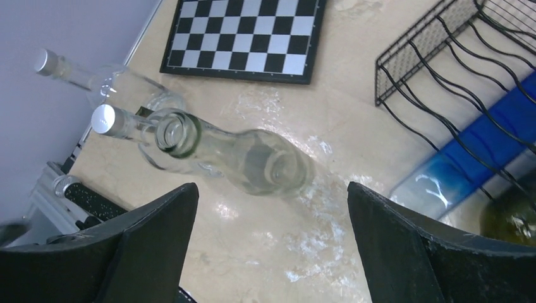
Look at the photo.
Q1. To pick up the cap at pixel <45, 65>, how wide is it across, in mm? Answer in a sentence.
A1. A grasp on the cap at pixel <45, 65> requires a jaw opening of about 25 mm.

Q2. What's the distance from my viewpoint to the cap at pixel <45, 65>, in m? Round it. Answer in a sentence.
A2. From the viewpoint of this photo, the cap at pixel <45, 65> is 0.33 m away.

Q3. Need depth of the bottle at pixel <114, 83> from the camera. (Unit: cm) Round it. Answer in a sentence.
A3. The range from the camera to the bottle at pixel <114, 83> is 40 cm.

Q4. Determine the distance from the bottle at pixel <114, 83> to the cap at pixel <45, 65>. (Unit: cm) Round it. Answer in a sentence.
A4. From the bottle at pixel <114, 83> to the cap at pixel <45, 65> it is 8 cm.

